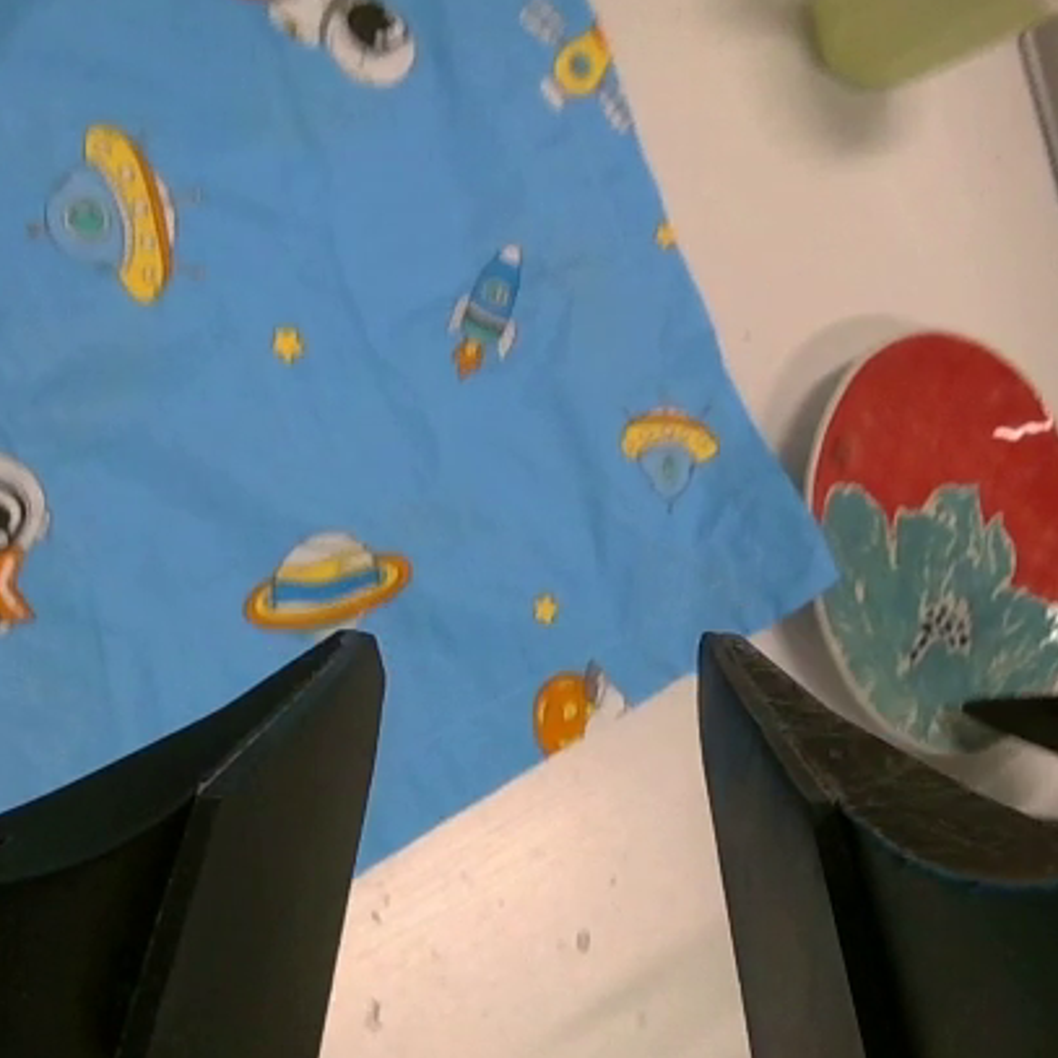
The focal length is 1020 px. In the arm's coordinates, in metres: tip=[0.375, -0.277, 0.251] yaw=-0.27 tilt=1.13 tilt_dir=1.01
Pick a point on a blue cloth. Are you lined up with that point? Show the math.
Blue cloth: at (209, 310)
Spot straight below the gripper: (205, 679)
Offset right in the image: about -0.007 m
Offset up in the image: about 0.126 m
Image right, in the arm's axes = (cos(yaw), sin(yaw)) = (cos(-0.27), sin(-0.27)) = (0.964, -0.267)
Image up, in the arm's axes = (-sin(yaw), cos(yaw)) = (0.267, 0.964)
Move = offset right * image right + offset up * image up = -0.007 * (0.964, -0.267) + 0.126 * (0.267, 0.964) = (0.027, 0.123) m
Goal = tip + move = (0.375, -0.277) + (0.027, 0.123) = (0.402, -0.154) m
Distance to move = sqrt(0.027^2 + 0.123^2) = 0.126 m
Lined up (within 0.02 m)? 0.126 >= 0.02, so no
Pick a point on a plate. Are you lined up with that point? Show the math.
Plate: at (942, 487)
Spot straight below the gripper: (205, 679)
Offset right in the image: about 0.361 m
Offset up in the image: about 0.100 m
Image right, in the arm's axes = (cos(yaw), sin(yaw)) = (cos(-0.27), sin(-0.27)) = (0.964, -0.267)
Image up, in the arm's axes = (-sin(yaw), cos(yaw)) = (0.267, 0.964)
Move = offset right * image right + offset up * image up = 0.361 * (0.964, -0.267) + 0.100 * (0.267, 0.964) = (0.375, 0.000) m
Goal = tip + move = (0.375, -0.277) + (0.375, 0.000) = (0.750, -0.277) m
Distance to move = sqrt(0.375^2 + 0.000^2) = 0.375 m
Lined up (within 0.02 m)? 0.375 >= 0.02, so no
